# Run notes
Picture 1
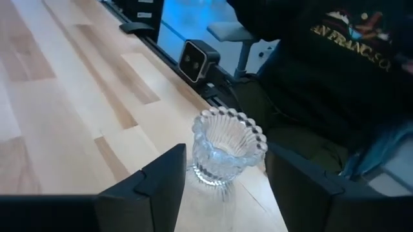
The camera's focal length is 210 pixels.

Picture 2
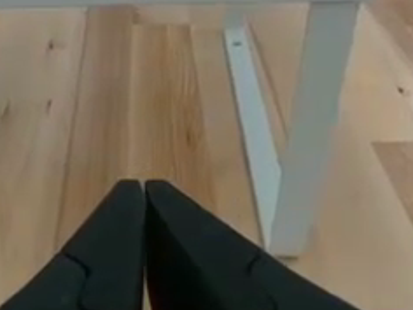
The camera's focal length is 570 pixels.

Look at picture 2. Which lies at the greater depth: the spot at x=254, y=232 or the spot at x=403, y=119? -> the spot at x=403, y=119
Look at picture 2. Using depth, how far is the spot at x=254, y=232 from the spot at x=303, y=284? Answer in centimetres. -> ~23.1 centimetres
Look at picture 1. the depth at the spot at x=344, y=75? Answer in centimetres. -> ~45.6 centimetres
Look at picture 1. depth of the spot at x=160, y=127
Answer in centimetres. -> ~23.7 centimetres
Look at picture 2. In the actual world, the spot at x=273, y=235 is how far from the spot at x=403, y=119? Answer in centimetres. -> ~14.6 centimetres
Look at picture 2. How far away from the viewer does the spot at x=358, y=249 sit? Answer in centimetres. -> ~29.9 centimetres
